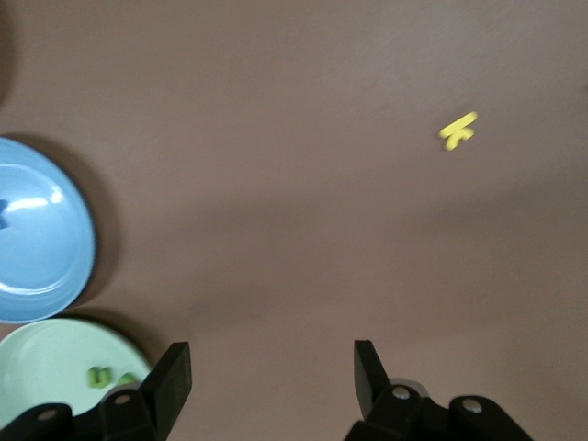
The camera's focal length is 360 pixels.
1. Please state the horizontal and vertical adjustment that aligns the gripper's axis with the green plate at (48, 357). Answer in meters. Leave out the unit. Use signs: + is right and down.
[-0.278, 0.128]
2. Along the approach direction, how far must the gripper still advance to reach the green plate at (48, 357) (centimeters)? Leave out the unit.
23.9
